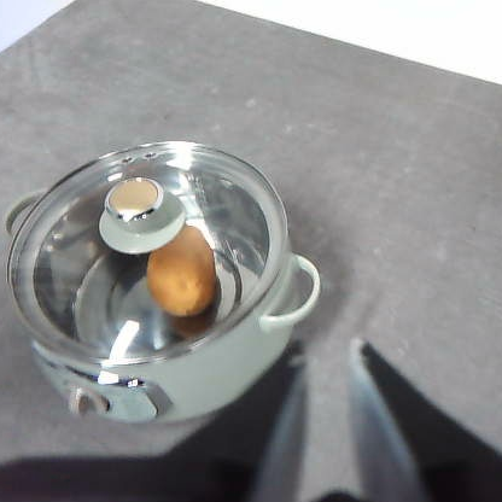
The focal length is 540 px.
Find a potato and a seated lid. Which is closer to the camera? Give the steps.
Potato: at (182, 272), depth ≈ 49.7 cm
Seated lid: at (145, 244), depth ≈ 43.9 cm
Depths: 43.9 < 49.7
Closer: seated lid
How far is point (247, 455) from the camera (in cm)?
7.8
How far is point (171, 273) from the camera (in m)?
0.496
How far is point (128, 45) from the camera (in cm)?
89.2
